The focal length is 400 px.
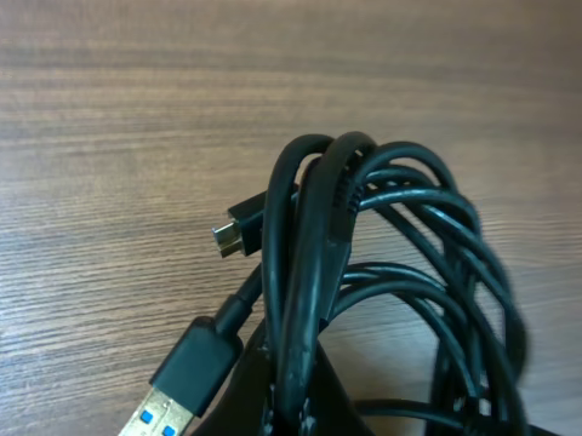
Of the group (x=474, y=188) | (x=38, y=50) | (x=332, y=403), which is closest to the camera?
(x=332, y=403)

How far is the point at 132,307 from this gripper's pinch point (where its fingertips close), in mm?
136

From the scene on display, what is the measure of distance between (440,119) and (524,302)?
0.473 ft

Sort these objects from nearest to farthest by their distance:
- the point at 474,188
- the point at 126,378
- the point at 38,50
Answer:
the point at 126,378
the point at 38,50
the point at 474,188

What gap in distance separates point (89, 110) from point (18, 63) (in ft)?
0.15

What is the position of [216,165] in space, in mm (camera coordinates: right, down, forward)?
(-44, -31, 234)

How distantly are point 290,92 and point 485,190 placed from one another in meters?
0.16

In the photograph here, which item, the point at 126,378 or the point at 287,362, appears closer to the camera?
the point at 287,362

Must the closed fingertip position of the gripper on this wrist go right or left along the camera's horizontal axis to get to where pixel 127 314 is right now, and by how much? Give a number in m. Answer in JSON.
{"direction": "left", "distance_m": 0.083}

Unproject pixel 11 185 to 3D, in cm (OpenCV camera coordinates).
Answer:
(-14.4, -1.7, 20.0)

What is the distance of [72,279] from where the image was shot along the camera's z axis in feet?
0.65

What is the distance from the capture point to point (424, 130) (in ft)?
0.93

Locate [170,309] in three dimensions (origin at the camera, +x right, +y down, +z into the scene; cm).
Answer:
(-6.4, 4.9, 20.9)

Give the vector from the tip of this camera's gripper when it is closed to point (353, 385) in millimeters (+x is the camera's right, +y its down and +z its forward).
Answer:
(38, 64, 133)

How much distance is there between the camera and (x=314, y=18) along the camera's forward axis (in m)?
0.28

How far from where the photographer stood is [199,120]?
23.7 cm

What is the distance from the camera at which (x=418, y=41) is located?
0.30 metres

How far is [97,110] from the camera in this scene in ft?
0.72

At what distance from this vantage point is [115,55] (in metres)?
0.23

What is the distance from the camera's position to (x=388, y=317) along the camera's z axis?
0.24 metres

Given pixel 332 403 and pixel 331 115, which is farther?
pixel 331 115

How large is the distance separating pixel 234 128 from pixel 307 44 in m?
0.09

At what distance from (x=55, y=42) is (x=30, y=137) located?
59 mm

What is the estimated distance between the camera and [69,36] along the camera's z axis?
0.23m

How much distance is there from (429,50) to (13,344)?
328mm

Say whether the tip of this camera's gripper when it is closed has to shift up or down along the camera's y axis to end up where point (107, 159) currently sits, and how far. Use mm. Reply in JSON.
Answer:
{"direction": "up", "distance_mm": 67}

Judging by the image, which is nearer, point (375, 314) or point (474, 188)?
point (375, 314)
